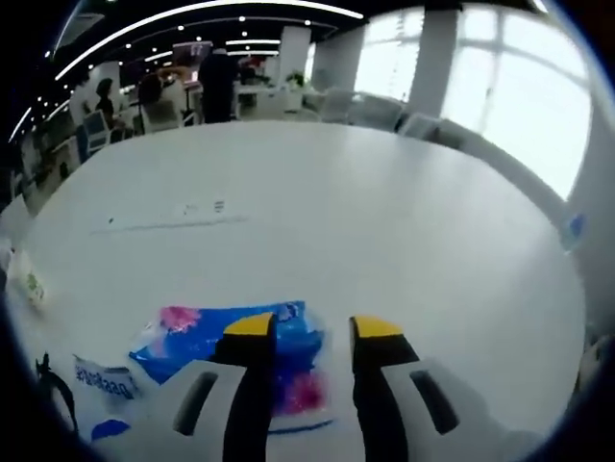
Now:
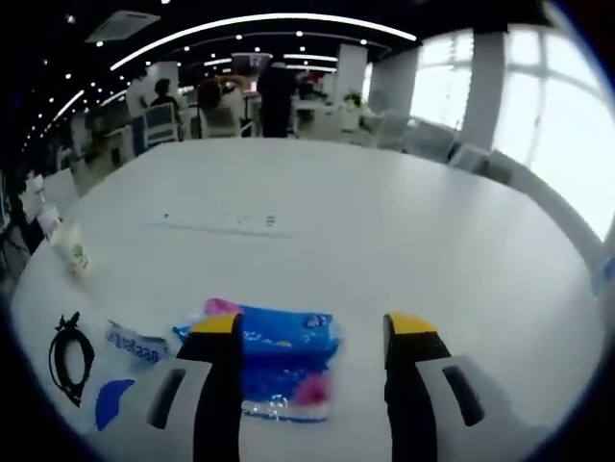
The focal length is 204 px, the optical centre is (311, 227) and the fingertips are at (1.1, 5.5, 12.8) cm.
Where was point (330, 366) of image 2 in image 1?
[316, 364]
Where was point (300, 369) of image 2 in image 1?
[284, 371]
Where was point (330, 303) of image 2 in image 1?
[297, 289]
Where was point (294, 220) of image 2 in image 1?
[245, 203]
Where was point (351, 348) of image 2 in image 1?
[336, 341]
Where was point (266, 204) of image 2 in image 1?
[215, 190]
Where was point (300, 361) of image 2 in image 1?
[283, 362]
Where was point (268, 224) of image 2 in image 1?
[217, 210]
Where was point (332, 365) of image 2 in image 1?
[320, 362]
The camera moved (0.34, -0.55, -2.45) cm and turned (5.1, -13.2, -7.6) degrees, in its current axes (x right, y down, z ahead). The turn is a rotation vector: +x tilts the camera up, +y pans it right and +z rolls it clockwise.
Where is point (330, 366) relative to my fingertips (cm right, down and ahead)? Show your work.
Match in image 1: (316, 364)
Lens distortion: too large to triangulate
Depth ≈ 14.9 cm
Right of the camera ≈ 1.6 cm
Down from the camera ≈ 12.3 cm
From the fingertips = (right, down, depth) − fingertips = (1.6, 12.3, 14.9) − (1.1, 5.5, 12.8) = (0.5, 6.8, 2.1) cm
Between the fingers? no
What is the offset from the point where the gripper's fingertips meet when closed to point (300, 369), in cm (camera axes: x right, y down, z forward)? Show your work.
Match in image 1: (284, 371)
Lens distortion: too large to triangulate
Depth ≈ 13.6 cm
Right of the camera ≈ -0.9 cm
Down from the camera ≈ 11.5 cm
From the fingertips = (right, down, depth) − fingertips = (-0.9, 11.5, 13.6) − (1.1, 5.5, 12.8) = (-2.0, 6.0, 0.8) cm
Between the fingers? no
